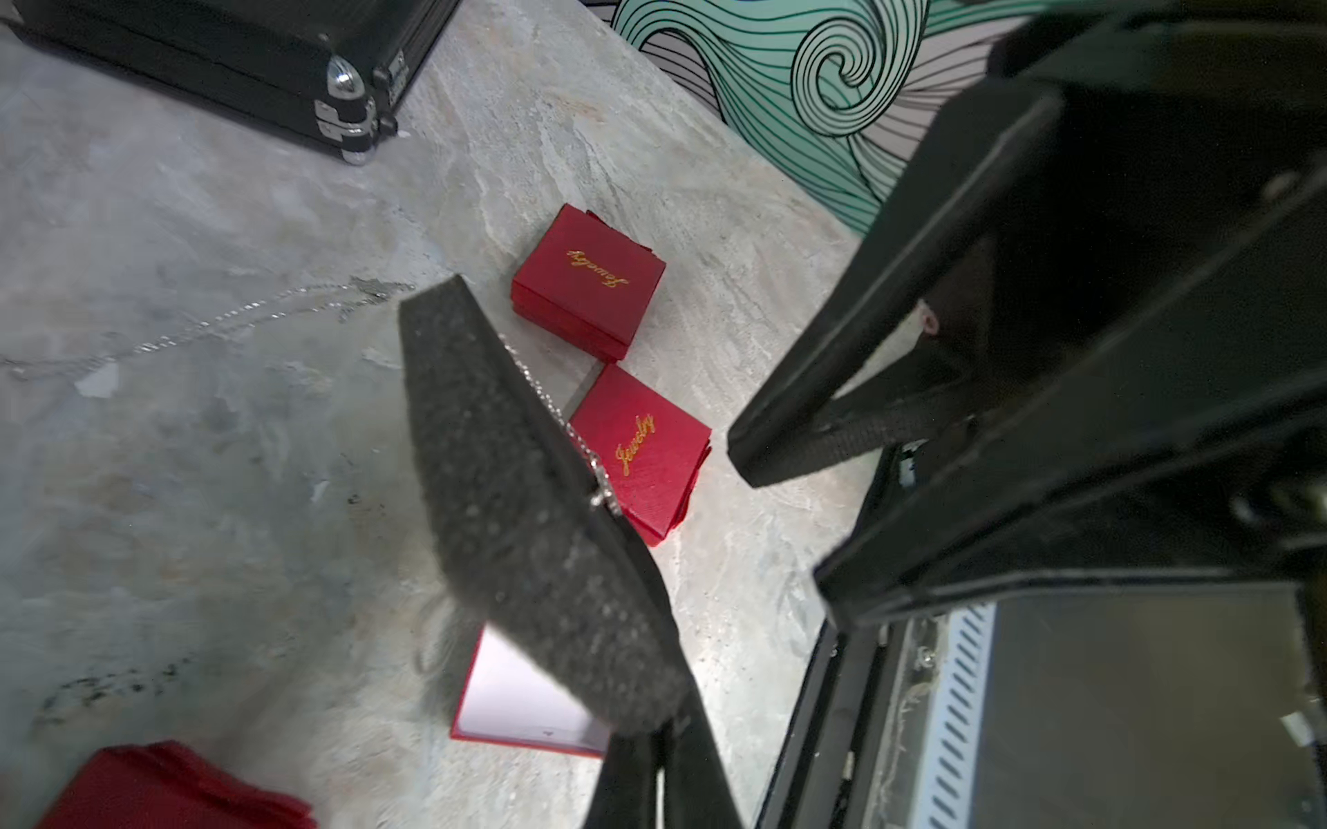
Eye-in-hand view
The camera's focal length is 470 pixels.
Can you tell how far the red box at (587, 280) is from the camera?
31.8 cm.
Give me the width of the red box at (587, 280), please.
8.2 cm.
